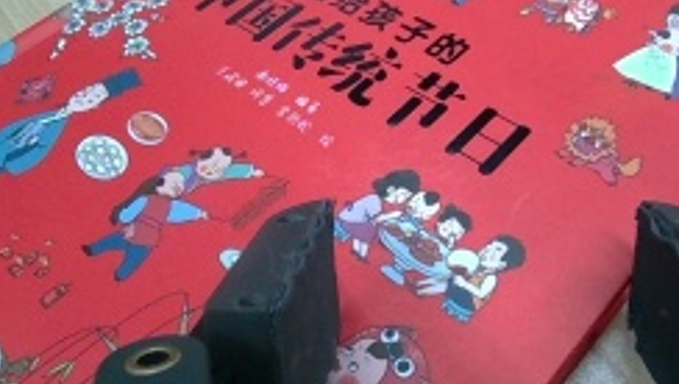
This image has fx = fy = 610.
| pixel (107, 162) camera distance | 147 millimetres |
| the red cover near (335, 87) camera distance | 144 millimetres |
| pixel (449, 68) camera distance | 139 millimetres |
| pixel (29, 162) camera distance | 153 millimetres |
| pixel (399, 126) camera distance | 132 millimetres |
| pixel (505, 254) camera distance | 101 millimetres |
